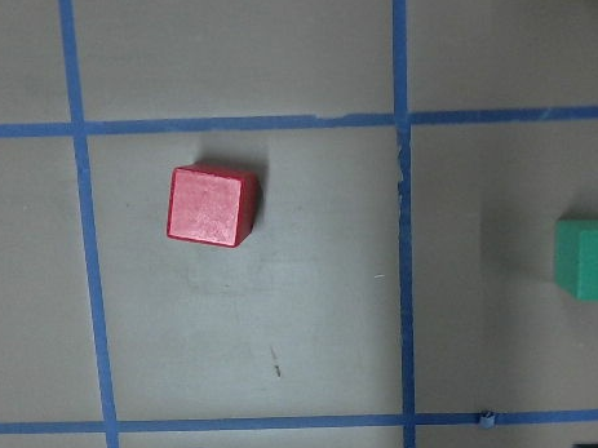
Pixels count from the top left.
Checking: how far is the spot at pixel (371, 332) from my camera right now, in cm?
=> 46.1 centimeters
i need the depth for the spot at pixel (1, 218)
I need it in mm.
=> 471 millimeters
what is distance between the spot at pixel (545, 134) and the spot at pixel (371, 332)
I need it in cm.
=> 19.6 centimeters
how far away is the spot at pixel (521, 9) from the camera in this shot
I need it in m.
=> 0.417 meters
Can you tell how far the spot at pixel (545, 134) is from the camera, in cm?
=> 42.8 centimeters
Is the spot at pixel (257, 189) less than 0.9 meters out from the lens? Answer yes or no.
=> Yes
